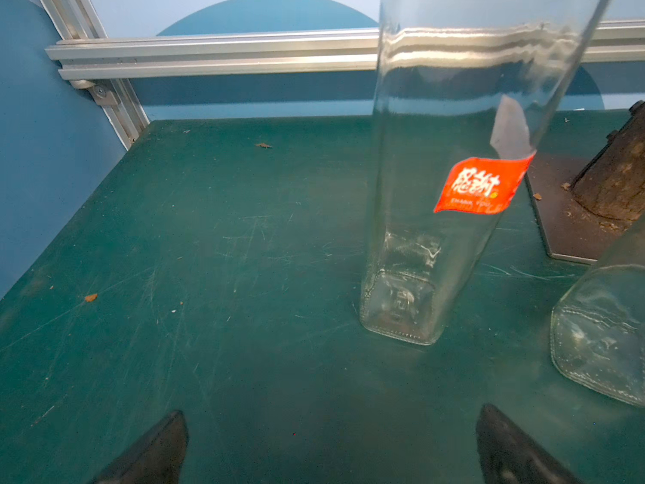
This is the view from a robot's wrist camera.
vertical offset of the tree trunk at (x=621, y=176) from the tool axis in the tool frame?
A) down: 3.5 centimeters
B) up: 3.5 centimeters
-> B) up: 3.5 centimeters
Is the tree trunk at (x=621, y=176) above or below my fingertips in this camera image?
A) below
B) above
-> B) above
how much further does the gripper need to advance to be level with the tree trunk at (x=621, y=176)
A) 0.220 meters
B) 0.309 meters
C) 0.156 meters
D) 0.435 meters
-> C) 0.156 meters
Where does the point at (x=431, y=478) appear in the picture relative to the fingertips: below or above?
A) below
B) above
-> A) below
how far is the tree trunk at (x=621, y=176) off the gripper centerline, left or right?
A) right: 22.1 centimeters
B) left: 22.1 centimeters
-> A) right: 22.1 centimeters
